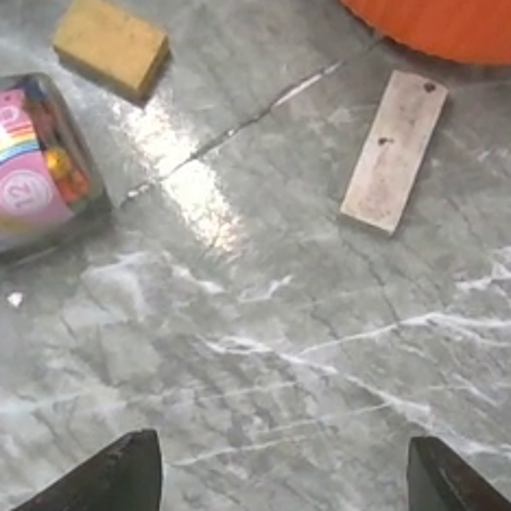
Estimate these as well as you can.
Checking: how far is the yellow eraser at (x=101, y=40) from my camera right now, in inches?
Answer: 11.1 inches
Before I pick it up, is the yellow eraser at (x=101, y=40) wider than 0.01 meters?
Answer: Yep
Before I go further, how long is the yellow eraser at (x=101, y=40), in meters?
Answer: 0.035 meters
